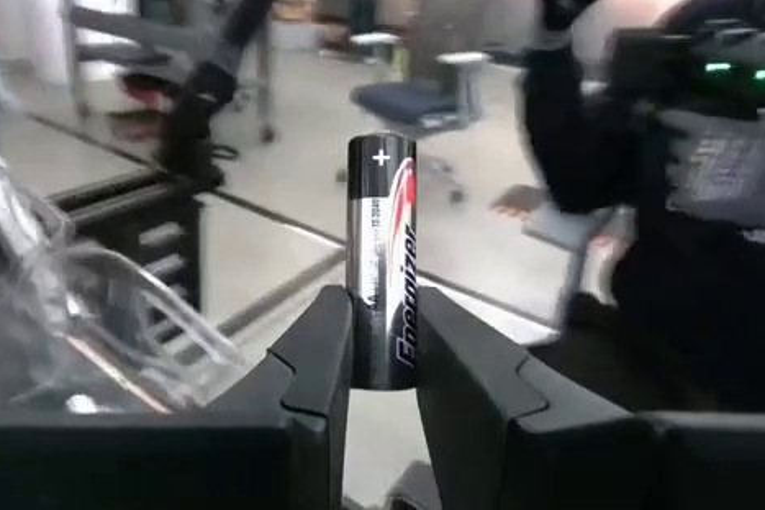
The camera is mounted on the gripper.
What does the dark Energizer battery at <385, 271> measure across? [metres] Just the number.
0.013
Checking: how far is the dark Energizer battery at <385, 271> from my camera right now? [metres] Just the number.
0.101
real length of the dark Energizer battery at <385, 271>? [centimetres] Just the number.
4.9
